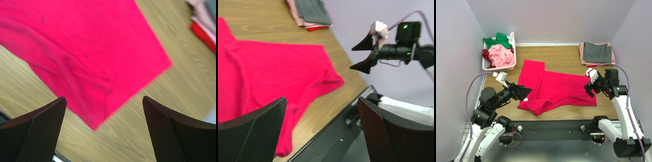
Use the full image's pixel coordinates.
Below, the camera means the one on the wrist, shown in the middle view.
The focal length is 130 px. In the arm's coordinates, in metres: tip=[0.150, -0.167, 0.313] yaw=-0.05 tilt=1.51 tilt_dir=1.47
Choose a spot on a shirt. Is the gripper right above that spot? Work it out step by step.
Shirt: pixel (269, 67)
Where the gripper would land: (253, 142)
Offset right in the picture ≈ -0.023 m, ignoring height (the point only appears right of the landing spot because of the viewpoint)
Offset up in the picture ≈ 0.247 m
Picture right, in the arm's axes = (cos(yaw), sin(yaw)) = (cos(-0.05), sin(-0.05)) = (0.999, -0.050)
Picture up, in the arm's axes = (-sin(yaw), cos(yaw)) = (0.050, 0.999)
Move = offset right × picture right + offset up × picture up = -0.023 × (0.999, -0.050) + 0.247 × (0.050, 0.999) = (-0.011, 0.248) m
New position = tip + move = (0.150, -0.167) + (-0.011, 0.248) = (0.139, 0.081) m
Distance to move = √((-0.011)² + 0.248²) = 0.248 m
Lined up (within 0.02 m)? 0.248 ≥ 0.02, so no
